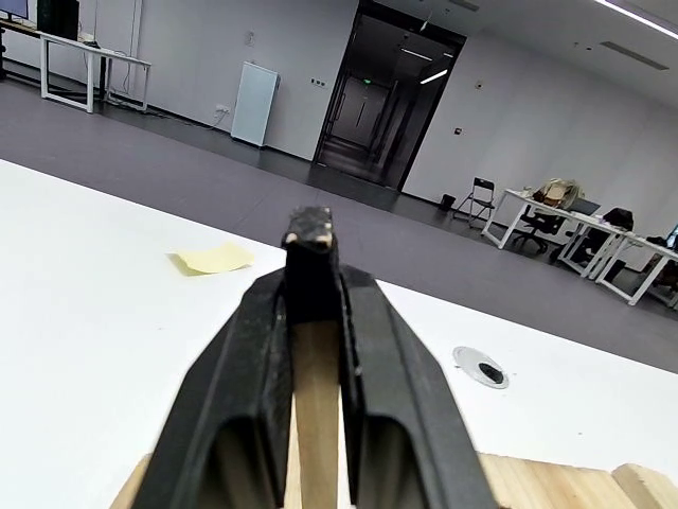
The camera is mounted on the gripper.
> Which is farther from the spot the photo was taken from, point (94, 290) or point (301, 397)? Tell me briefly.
Farther: point (94, 290)
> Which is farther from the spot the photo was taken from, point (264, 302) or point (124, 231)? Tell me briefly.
Farther: point (124, 231)
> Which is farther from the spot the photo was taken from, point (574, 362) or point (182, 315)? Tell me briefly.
Farther: point (574, 362)
